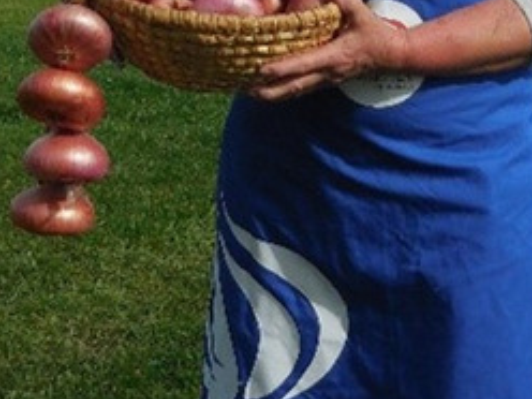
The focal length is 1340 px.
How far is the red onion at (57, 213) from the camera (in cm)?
216.6
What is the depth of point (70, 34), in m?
2.109
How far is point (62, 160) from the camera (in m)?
2.160
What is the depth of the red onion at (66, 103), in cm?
214.8
